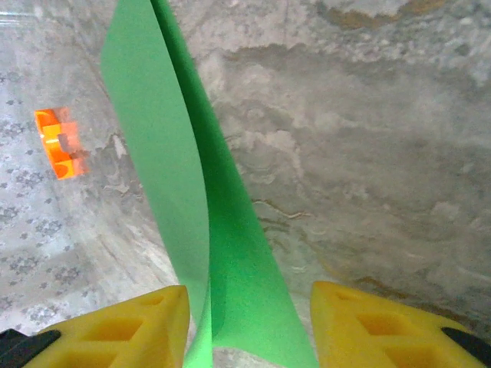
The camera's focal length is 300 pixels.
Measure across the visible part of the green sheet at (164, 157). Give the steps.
Physical size ≈ 19.9 cm
Edges: (110, 26), (245, 350)
Size in the image = √((245 - 110)² + (350 - 26)²) = 351 px
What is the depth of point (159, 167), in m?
0.177
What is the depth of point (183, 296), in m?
0.090
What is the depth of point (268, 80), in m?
0.095
